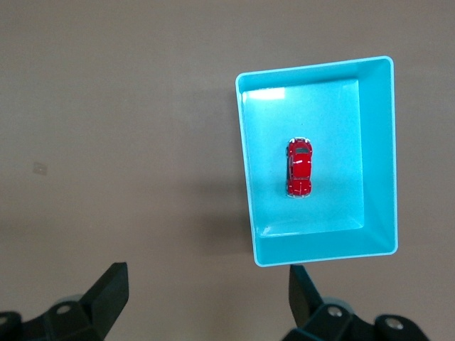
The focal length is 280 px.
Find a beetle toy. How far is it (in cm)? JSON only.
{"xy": [298, 168], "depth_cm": 50.7}
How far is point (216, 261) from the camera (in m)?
0.58
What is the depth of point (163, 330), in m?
0.60
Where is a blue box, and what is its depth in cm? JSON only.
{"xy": [377, 149], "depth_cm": 47.7}
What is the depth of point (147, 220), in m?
0.57
